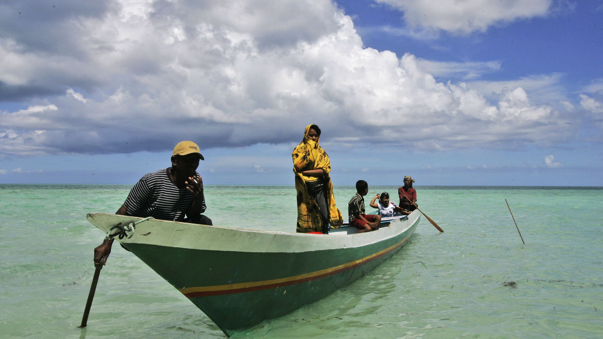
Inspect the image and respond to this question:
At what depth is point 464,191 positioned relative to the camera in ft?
218

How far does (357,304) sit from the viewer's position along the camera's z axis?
4.93 meters

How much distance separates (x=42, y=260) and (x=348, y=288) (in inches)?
228

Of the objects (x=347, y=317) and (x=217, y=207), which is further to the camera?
(x=217, y=207)

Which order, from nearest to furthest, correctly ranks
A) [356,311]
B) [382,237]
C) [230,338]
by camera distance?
1. [230,338]
2. [356,311]
3. [382,237]

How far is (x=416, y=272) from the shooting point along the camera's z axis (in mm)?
6766

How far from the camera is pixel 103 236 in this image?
10.4 m

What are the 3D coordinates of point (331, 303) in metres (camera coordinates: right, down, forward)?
(0.39, 1.73, 4.89)

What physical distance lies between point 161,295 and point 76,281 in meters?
1.66

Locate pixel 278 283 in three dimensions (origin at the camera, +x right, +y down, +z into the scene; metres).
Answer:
(-0.24, 1.18, 3.90)

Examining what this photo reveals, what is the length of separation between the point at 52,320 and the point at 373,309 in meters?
3.77

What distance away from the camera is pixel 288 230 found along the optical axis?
41.4 feet

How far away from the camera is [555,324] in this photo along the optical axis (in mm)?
4258

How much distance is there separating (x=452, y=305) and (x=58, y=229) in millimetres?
10754

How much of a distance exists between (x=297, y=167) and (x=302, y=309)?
1.86 metres

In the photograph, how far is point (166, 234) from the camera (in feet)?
9.74

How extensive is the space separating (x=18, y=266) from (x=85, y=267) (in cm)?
115

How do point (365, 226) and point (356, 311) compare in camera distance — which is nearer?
point (356, 311)

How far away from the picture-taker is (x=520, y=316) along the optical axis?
4516mm

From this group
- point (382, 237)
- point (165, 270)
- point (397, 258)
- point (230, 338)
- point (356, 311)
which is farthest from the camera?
point (397, 258)

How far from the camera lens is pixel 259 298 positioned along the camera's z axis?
380cm

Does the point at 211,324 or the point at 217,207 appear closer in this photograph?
the point at 211,324

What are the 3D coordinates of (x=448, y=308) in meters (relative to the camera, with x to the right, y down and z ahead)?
(1.87, 1.78, 4.83)
